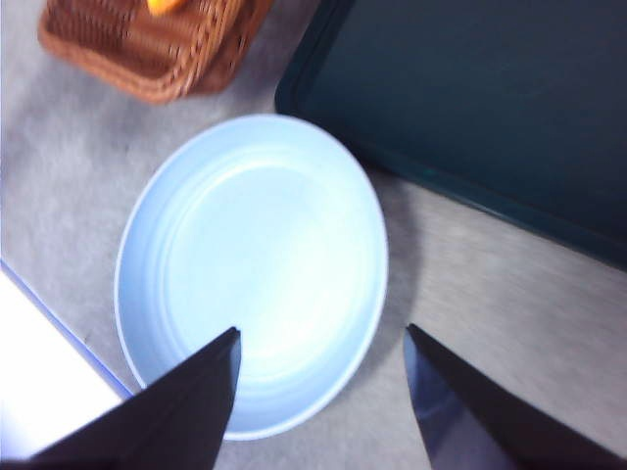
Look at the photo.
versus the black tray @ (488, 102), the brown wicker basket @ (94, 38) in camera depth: farther
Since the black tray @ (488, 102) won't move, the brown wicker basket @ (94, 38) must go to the right in the image to meet it.
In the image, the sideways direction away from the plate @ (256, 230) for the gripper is right.
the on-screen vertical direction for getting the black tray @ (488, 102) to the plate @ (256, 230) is down
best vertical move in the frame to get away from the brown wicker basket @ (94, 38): down
